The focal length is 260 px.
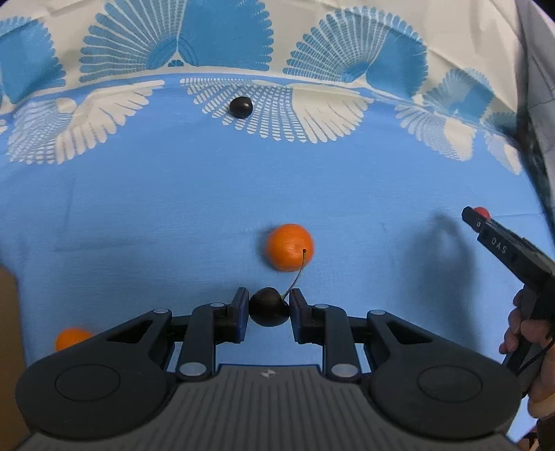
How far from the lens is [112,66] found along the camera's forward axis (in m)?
0.24

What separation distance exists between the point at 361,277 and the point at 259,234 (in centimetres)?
9.9

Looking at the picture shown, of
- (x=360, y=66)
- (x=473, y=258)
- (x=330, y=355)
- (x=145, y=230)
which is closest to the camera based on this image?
(x=330, y=355)

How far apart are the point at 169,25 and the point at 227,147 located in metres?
0.19

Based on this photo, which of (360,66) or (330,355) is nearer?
(330,355)

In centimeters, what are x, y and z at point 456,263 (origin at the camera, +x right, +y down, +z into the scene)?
(22.4, 3.8, 25.1)

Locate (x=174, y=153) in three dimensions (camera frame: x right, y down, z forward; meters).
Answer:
(-0.097, -0.079, 0.240)

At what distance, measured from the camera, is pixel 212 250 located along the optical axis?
8.11 inches

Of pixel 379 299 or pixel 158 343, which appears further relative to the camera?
pixel 379 299

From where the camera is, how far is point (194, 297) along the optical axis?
7.36 inches

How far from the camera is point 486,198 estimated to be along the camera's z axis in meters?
0.33

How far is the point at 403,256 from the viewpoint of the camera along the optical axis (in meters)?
0.24

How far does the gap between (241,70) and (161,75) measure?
0.370ft

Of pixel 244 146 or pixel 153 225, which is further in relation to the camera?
pixel 244 146

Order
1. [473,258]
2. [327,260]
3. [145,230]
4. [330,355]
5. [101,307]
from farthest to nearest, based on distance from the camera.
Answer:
[473,258], [327,260], [145,230], [101,307], [330,355]

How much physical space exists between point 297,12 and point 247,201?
0.28 m

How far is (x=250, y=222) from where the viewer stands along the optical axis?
224mm

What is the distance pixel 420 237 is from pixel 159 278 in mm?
266

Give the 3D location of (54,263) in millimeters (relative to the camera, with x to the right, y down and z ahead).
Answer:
(-193, 28, 169)

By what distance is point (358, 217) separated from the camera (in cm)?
25.0

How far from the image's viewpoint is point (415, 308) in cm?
21.6

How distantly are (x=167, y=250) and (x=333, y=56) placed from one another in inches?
13.99

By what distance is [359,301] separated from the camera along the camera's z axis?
0.21m
